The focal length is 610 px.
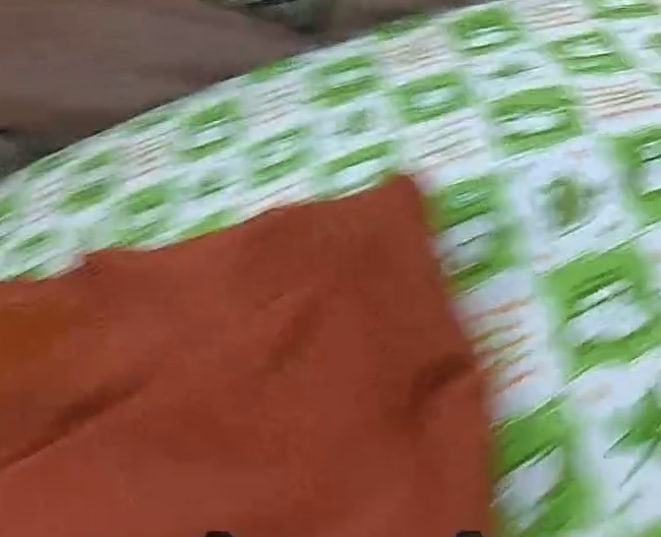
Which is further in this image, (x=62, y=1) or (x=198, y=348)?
(x=62, y=1)

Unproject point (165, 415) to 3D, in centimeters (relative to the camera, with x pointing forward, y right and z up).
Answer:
(20.6, -5.9, -5.1)

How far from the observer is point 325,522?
155 mm

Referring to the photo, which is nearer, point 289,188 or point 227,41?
point 289,188

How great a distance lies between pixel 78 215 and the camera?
0.330m

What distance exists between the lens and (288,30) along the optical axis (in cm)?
35.0

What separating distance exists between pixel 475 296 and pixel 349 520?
8.3cm

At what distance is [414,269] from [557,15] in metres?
0.190

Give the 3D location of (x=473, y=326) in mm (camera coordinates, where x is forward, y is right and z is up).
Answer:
(188, 45, -17)

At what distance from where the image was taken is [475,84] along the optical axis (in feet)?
0.876

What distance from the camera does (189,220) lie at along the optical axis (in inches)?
11.43

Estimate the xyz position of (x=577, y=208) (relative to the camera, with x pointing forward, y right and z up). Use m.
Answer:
(0.198, 0.085, 0.023)

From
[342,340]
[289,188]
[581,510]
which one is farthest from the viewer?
[289,188]

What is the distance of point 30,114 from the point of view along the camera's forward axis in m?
0.370

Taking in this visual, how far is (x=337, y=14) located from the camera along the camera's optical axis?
34.1 centimetres

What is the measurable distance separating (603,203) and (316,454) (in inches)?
5.07

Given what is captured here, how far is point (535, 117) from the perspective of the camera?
0.770 ft

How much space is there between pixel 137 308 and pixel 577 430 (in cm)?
17.9

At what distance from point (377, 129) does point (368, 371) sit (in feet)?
0.432

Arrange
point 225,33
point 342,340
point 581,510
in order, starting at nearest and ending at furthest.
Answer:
1. point 581,510
2. point 342,340
3. point 225,33

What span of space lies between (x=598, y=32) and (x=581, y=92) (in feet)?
0.186

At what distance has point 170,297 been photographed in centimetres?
24.2

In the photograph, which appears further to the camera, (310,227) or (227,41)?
(227,41)
